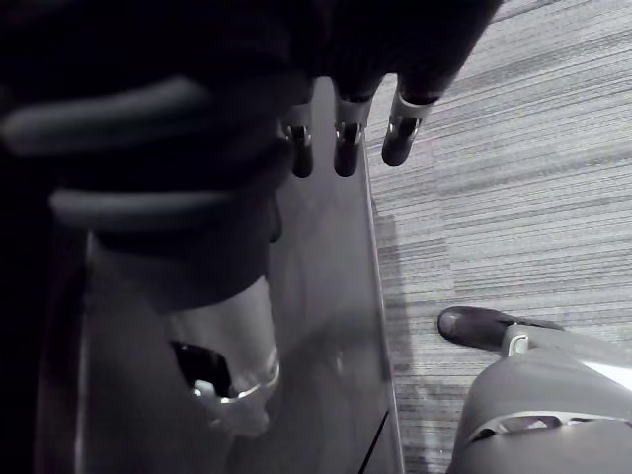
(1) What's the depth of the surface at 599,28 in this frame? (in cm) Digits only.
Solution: 54.7
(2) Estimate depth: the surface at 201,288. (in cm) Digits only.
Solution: 6.2
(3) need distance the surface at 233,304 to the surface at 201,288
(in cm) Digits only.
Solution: 0.9
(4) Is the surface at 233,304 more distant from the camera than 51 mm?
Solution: yes
